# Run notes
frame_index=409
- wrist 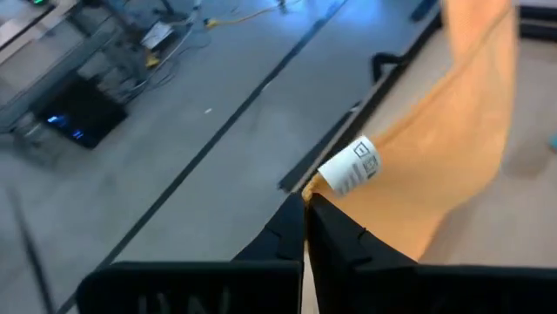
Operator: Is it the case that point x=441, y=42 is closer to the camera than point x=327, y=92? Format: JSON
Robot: {"answer": true}
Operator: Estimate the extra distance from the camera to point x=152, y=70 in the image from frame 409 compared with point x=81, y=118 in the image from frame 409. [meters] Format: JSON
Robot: {"answer_m": 0.51}
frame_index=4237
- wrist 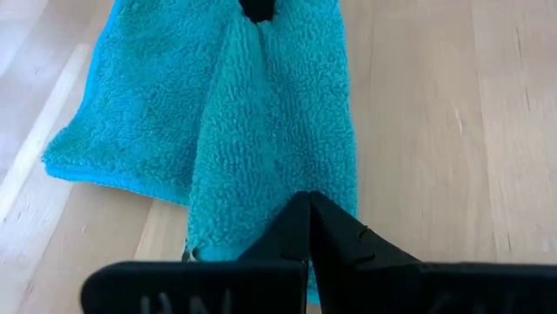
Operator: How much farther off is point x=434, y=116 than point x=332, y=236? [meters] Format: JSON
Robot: {"answer_m": 0.05}
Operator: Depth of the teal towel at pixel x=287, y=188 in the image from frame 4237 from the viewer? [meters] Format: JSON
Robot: {"answer_m": 0.11}
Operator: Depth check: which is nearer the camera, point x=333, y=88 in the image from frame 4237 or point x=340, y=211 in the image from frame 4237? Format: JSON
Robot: {"answer": "point x=340, y=211 in the image from frame 4237"}
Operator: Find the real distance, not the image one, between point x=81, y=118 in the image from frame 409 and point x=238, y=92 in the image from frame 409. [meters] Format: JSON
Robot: {"answer_m": 1.38}
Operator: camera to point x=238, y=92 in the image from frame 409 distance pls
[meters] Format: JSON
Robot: {"answer_m": 2.22}
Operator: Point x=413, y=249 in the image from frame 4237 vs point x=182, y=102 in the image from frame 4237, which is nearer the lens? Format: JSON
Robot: {"answer": "point x=413, y=249 in the image from frame 4237"}
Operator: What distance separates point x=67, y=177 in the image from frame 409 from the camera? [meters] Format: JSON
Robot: {"answer_m": 2.41}
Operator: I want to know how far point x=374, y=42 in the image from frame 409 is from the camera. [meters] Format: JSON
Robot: {"answer_m": 1.99}
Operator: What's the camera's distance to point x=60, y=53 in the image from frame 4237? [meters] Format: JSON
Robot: {"answer_m": 0.17}
